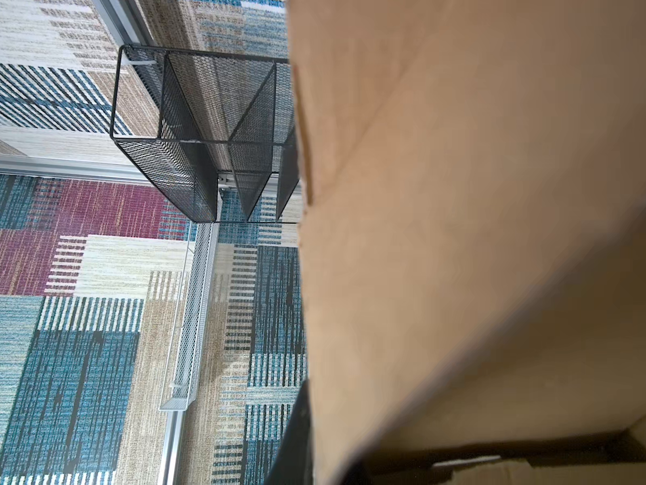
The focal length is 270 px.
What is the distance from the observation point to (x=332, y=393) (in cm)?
6.9

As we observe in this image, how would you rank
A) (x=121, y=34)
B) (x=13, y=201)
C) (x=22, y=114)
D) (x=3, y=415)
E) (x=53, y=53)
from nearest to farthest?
(x=121, y=34)
(x=53, y=53)
(x=22, y=114)
(x=3, y=415)
(x=13, y=201)

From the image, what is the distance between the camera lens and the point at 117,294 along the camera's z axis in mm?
643

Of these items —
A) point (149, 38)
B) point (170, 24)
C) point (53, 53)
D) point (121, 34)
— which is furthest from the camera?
point (53, 53)

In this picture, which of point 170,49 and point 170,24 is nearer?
point 170,49

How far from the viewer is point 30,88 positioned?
453 mm

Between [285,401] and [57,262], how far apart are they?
0.625m

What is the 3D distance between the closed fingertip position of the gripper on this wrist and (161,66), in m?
0.429

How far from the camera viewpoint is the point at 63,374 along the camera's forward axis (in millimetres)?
587

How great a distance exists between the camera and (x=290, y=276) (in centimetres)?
72.0

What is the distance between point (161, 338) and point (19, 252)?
15.27 inches

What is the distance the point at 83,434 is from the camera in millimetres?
568

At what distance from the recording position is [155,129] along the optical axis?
0.558m

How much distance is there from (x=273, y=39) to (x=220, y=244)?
0.472 metres

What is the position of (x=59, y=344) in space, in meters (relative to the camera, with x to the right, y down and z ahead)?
(-0.589, 0.212, 0.600)

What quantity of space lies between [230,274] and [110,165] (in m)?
0.400

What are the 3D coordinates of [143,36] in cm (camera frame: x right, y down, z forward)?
(-22.0, -23.6, 32.8)

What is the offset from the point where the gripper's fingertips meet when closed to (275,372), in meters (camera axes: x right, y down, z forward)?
(-0.112, 0.243, 0.564)

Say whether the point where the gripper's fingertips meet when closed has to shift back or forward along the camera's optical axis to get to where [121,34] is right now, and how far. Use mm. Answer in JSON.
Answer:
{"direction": "forward", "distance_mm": 221}

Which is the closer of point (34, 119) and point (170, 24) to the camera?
point (170, 24)

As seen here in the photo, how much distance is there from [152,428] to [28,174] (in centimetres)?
66.0

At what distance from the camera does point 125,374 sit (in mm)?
607

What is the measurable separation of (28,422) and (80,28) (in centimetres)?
71.1

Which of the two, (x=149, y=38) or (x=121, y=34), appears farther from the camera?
(x=149, y=38)

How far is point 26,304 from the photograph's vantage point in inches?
23.93

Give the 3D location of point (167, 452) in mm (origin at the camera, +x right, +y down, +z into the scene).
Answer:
(-323, 408, 564)

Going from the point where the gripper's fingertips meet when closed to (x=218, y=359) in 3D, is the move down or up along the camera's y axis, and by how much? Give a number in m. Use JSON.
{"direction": "down", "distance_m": 0.211}
